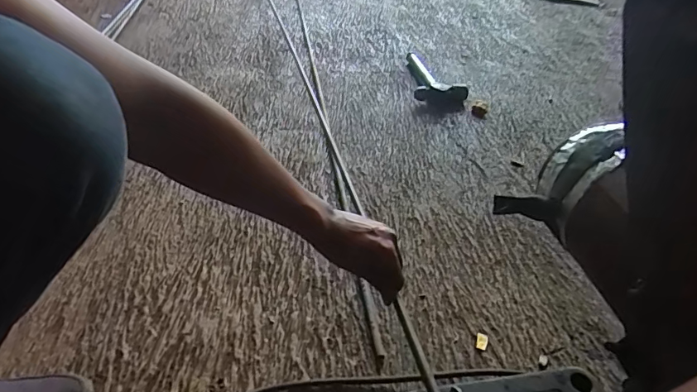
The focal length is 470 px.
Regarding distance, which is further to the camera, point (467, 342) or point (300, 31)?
point (300, 31)

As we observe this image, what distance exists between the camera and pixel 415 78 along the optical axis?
1273 millimetres

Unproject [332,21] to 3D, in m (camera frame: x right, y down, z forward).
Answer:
(-0.056, -0.609, 1.638)

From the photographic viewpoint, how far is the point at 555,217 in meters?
0.356

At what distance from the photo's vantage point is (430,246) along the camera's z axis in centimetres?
81.3

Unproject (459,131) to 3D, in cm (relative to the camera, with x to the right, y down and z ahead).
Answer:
(26.2, -15.2, 110.9)

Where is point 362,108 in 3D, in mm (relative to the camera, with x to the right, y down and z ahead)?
(36, -216, 1159)

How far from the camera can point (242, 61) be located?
52.07 inches

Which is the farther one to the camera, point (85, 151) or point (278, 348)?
point (278, 348)

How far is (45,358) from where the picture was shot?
604mm

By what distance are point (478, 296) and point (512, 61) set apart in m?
0.989

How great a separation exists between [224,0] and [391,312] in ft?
4.684

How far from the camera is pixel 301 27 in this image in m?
1.534

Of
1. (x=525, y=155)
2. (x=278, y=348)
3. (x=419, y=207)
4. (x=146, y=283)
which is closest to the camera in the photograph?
(x=278, y=348)

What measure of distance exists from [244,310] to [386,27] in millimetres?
1190

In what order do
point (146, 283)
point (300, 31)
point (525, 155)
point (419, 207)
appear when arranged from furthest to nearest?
1. point (300, 31)
2. point (525, 155)
3. point (419, 207)
4. point (146, 283)

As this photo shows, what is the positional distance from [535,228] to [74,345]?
765 millimetres

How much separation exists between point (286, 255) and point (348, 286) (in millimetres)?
117

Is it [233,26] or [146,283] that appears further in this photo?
[233,26]

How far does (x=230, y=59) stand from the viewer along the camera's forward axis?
1.329m

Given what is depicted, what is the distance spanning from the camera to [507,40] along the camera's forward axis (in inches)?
63.46

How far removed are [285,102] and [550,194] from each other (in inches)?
35.37

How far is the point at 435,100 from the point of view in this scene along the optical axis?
47.07 inches
